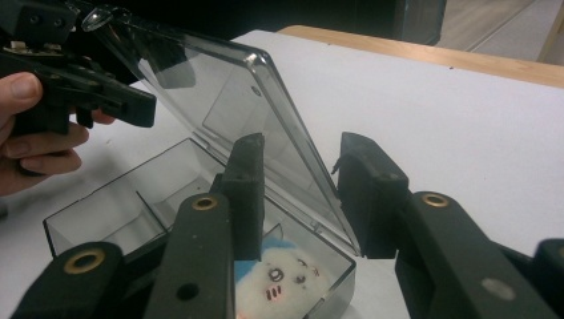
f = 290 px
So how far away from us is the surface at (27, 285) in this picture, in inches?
around 8.4 inches

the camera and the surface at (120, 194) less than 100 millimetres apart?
no

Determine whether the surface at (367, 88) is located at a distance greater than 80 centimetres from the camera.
no

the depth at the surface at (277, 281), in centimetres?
around 14.4 centimetres

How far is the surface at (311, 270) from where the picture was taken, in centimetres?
around 15.8 centimetres

